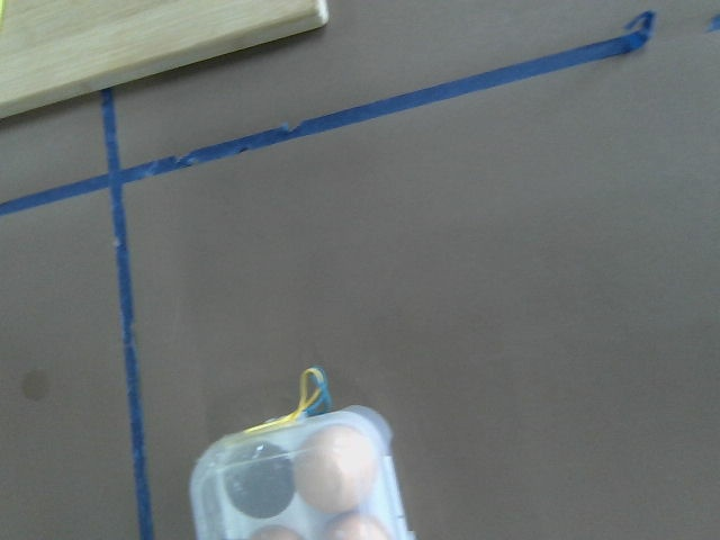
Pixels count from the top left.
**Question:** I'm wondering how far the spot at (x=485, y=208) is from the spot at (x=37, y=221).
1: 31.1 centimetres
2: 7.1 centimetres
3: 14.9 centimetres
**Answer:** 1

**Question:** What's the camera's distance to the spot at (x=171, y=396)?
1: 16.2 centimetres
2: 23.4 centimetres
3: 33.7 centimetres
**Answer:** 3

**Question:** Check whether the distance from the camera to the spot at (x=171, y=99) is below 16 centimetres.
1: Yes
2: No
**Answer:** 2

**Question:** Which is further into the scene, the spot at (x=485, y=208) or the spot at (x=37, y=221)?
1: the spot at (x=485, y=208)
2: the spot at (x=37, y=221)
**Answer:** 2

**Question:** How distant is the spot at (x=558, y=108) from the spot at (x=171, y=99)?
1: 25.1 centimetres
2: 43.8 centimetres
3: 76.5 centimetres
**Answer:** 1

